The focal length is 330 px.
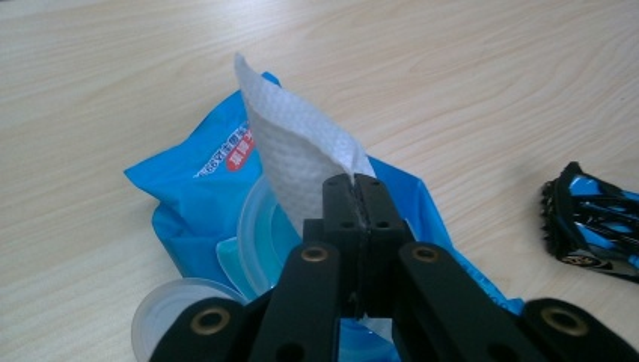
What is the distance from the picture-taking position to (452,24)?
1.082 ft

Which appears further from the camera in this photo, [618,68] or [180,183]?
[618,68]

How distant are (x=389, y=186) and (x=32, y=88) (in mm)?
251

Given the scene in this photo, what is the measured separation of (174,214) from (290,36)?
188mm

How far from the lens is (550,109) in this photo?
12.00 inches

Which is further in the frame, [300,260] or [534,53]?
[534,53]

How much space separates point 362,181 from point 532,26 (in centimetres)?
36.2

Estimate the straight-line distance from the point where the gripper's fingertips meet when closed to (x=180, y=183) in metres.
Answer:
0.107

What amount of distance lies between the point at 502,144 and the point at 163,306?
0.280m

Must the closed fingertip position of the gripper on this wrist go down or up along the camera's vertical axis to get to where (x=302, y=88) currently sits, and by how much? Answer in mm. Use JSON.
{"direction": "up", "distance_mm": 83}

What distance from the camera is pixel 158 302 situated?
18.2 centimetres

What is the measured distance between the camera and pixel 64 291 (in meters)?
0.180

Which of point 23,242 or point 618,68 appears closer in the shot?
point 23,242

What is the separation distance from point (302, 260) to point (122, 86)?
234mm

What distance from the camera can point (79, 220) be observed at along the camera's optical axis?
0.196m

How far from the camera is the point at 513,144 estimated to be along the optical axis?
27.9 cm

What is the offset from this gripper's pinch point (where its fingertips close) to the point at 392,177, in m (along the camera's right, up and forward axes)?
(0.031, 0.010, 0.069)

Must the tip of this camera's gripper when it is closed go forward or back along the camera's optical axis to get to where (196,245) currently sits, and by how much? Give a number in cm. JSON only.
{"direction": "forward", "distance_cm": 6.0}

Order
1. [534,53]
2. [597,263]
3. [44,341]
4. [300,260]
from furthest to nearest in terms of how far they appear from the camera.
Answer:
[534,53]
[597,263]
[44,341]
[300,260]

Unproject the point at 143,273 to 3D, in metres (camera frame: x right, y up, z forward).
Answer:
(-0.103, -0.054, 0.190)

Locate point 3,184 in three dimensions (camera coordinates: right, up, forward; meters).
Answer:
(-0.191, -0.002, 0.197)

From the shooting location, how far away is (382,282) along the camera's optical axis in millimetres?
82

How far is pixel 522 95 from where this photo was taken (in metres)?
0.305

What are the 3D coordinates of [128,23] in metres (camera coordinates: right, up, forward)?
(-0.154, 0.127, 0.262)

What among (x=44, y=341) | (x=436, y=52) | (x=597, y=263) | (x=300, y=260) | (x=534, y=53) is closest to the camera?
(x=300, y=260)

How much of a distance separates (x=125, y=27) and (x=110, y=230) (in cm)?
16.7

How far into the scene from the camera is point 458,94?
0.958 ft
